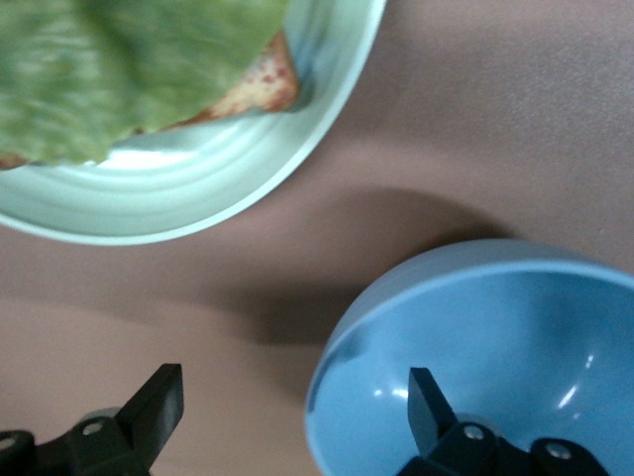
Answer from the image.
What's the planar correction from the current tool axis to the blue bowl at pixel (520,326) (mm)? right: 101 mm, up: 23 mm
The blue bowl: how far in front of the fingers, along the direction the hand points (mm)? about 10 mm
